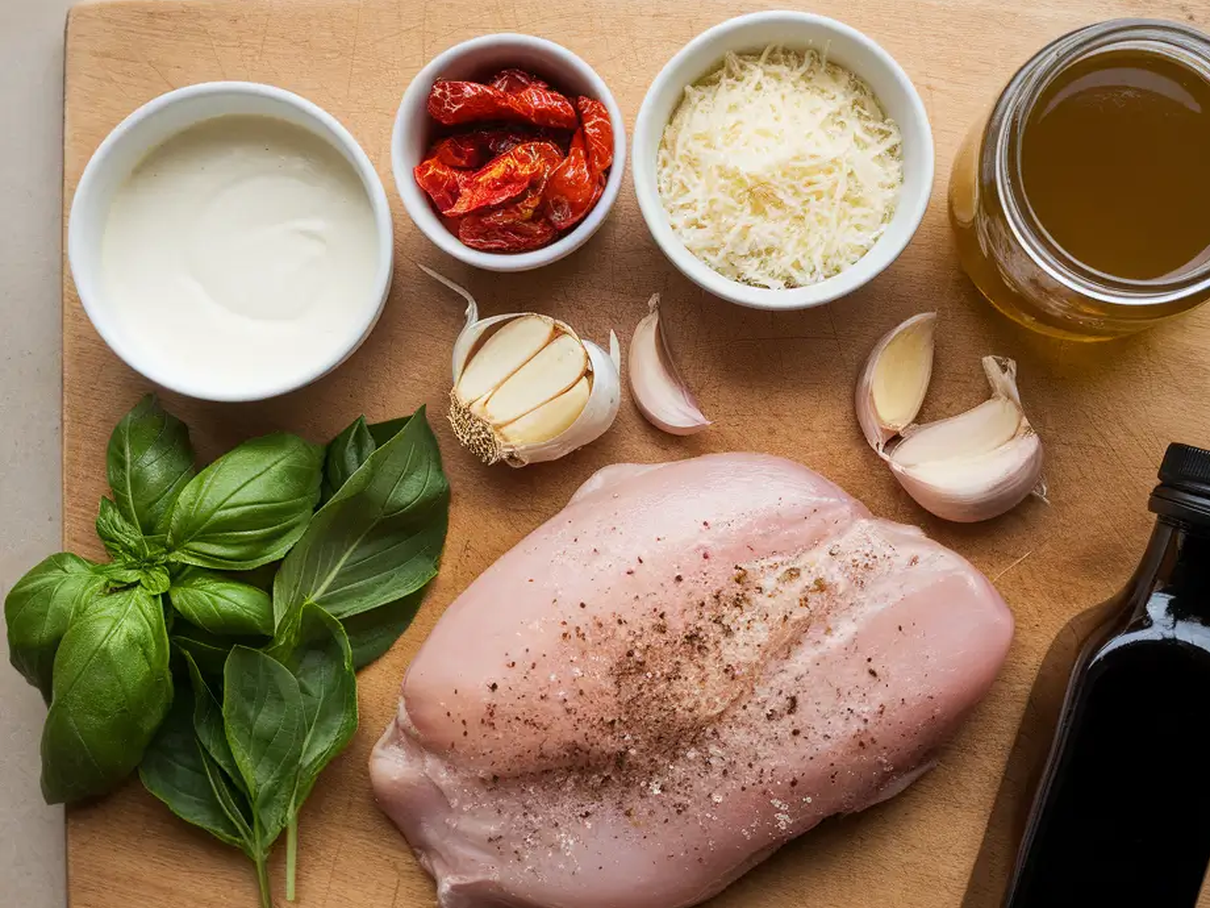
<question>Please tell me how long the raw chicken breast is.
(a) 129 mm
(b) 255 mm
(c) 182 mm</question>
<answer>c</answer>
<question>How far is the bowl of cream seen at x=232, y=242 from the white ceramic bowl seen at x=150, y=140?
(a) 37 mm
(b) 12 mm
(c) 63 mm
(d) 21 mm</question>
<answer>a</answer>
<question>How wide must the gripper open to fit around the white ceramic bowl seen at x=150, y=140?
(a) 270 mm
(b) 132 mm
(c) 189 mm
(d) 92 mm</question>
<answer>d</answer>
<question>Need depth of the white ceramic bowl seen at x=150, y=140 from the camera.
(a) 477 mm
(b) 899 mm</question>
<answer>a</answer>
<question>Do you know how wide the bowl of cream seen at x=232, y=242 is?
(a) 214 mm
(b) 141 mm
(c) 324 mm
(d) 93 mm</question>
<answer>d</answer>
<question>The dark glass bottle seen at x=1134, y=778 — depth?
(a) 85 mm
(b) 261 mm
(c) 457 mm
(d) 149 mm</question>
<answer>c</answer>
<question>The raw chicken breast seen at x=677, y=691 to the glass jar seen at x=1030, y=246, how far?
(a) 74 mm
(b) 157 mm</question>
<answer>b</answer>
